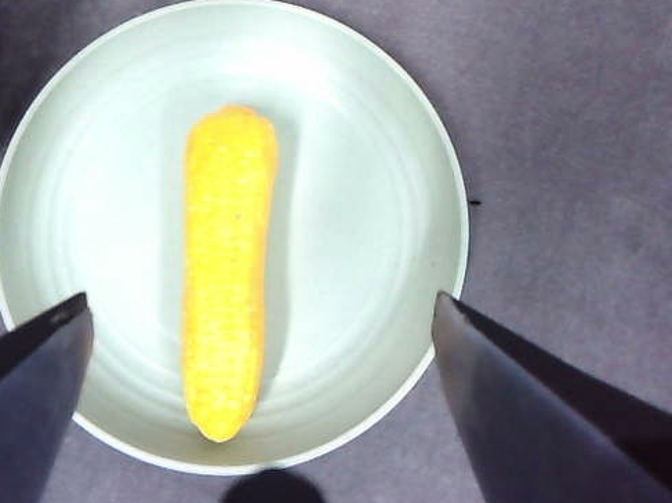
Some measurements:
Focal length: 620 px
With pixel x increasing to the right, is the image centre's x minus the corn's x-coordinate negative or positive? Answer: positive
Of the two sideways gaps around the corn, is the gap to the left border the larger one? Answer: no
